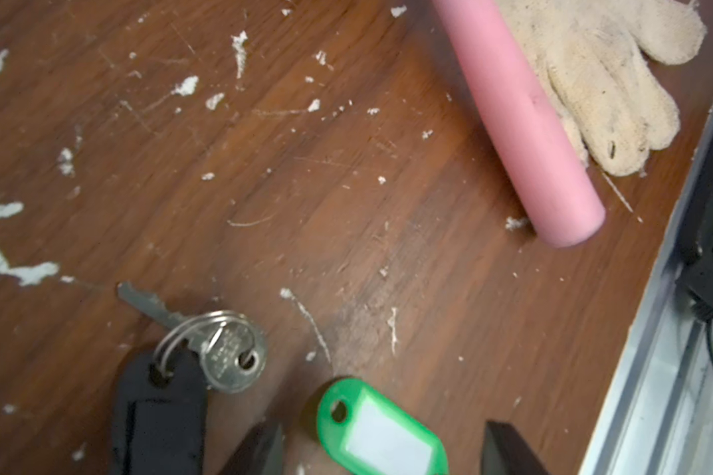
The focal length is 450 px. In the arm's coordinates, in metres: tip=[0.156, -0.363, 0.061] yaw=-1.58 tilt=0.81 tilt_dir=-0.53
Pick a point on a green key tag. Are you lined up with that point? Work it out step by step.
Green key tag: pixel (375, 440)
Where the gripper would land if it went straight down: (303, 386)
Gap right in the picture ≈ 0.020 m
Gap up in the picture ≈ -0.015 m
Picture right, in the arm's axes = (cos(yaw), sin(yaw)) = (cos(-1.58), sin(-1.58)) = (-0.009, -1.000)
Picture up, in the arm's axes = (-sin(yaw), cos(yaw)) = (1.000, -0.009)
Move = gap right × picture right + gap up × picture up = 0.020 × (-0.009, -1.000) + (-0.015) × (1.000, -0.009) = (-0.015, -0.020) m
Target = tip + move = (0.156, -0.363) + (-0.015, -0.020) = (0.141, -0.383) m
Distance to move = √((-0.015)² + (-0.020)²) = 0.025 m
Lined up (within 0.02 m)? 0.025 ≥ 0.02, so no
